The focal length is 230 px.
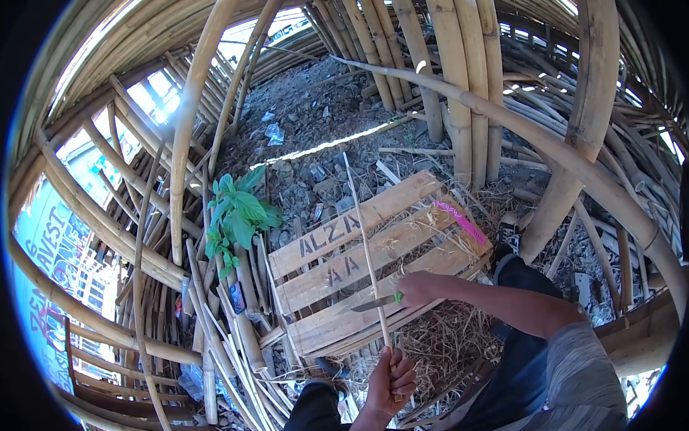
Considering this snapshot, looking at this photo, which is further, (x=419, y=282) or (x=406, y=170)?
(x=406, y=170)

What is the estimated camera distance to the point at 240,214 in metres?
1.039

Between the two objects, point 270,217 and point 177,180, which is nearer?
point 177,180

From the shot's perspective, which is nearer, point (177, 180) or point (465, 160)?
point (177, 180)

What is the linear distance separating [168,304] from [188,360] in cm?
53.9

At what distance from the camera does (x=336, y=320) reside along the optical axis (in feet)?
1.755

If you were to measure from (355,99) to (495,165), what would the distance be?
1.402 meters

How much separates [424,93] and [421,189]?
0.732m

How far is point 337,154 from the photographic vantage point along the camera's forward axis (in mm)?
1533

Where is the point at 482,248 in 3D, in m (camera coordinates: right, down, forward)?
(0.364, 0.089, 0.510)

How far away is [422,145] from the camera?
1344 millimetres

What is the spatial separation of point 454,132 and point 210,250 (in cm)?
137.1

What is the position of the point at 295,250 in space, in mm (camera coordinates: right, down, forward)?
(-152, 109, 687)

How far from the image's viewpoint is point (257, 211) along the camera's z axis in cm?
107.4

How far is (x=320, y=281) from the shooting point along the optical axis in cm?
60.6

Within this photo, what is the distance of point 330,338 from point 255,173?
956mm

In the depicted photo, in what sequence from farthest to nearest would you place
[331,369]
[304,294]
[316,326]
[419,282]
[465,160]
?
[465,160] → [331,369] → [304,294] → [316,326] → [419,282]

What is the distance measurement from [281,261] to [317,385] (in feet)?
1.468

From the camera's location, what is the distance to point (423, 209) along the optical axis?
624mm

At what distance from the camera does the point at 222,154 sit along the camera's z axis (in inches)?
86.27

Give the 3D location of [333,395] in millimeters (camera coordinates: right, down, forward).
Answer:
(-42, 568, 542)

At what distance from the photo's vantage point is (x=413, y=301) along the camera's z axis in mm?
410

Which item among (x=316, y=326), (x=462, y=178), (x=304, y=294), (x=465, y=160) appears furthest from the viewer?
(x=462, y=178)
